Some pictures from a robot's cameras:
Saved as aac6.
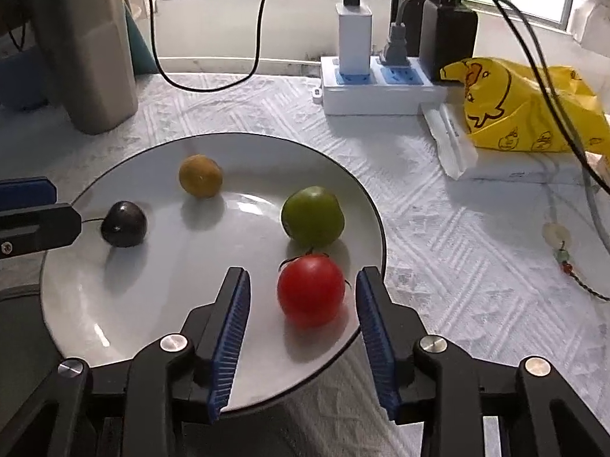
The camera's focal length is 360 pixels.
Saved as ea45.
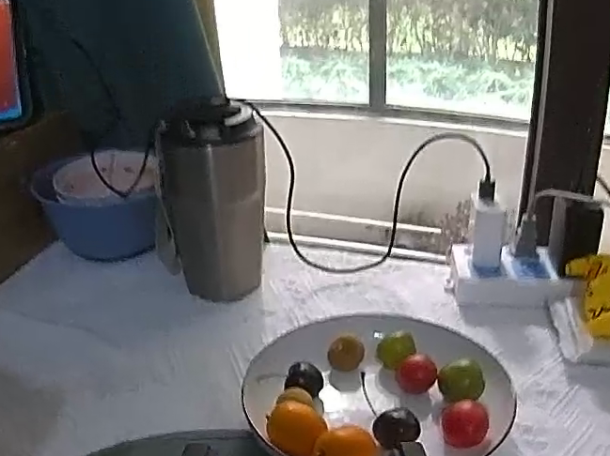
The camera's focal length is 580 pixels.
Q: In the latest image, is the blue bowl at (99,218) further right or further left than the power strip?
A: left
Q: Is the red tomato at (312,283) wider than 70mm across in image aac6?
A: no
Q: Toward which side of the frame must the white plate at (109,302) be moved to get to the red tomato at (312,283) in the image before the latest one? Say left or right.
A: right
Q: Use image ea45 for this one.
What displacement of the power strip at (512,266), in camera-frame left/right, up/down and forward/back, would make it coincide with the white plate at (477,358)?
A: left by 68mm, down by 73mm, back by 110mm
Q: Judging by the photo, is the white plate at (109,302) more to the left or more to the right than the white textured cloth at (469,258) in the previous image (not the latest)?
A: left
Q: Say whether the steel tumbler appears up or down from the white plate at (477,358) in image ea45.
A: up
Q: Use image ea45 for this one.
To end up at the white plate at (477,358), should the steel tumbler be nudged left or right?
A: right
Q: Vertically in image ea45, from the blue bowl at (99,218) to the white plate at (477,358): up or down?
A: down
